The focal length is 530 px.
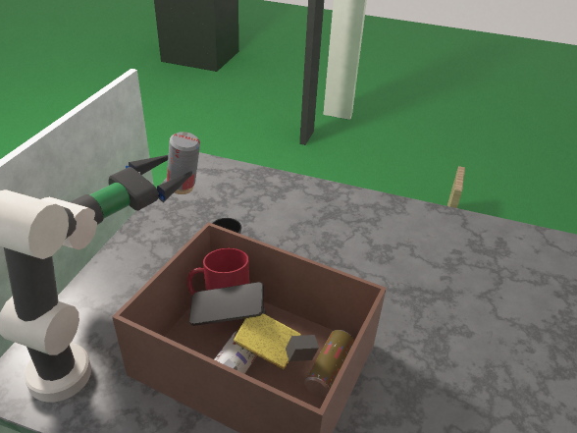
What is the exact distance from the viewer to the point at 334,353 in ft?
3.347

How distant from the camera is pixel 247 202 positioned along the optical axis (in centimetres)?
147.9

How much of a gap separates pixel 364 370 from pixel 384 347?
0.076 meters

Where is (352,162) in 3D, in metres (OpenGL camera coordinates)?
(0.354, 0.297, -2.933)

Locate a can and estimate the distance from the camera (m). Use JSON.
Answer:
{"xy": [329, 363], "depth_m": 1.002}

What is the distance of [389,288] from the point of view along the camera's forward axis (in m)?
1.242

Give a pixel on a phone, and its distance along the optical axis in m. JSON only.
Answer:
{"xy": [227, 303], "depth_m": 1.017}

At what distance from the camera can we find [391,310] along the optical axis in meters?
1.187

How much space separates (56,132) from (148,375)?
0.669 m

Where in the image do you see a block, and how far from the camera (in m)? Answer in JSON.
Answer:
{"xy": [301, 348], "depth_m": 0.942}

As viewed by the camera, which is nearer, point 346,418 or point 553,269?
point 346,418

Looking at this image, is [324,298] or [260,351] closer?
[260,351]

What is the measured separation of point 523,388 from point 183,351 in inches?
26.16

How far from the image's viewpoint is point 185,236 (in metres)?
1.358

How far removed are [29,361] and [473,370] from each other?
864 mm

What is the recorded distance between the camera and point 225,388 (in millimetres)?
881

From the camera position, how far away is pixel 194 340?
1098 mm

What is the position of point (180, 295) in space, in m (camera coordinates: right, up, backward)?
(-0.226, -0.164, -1.108)

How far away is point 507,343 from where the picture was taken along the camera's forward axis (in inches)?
44.42

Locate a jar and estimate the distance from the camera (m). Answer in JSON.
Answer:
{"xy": [183, 159], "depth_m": 1.239}

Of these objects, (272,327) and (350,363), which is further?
(272,327)
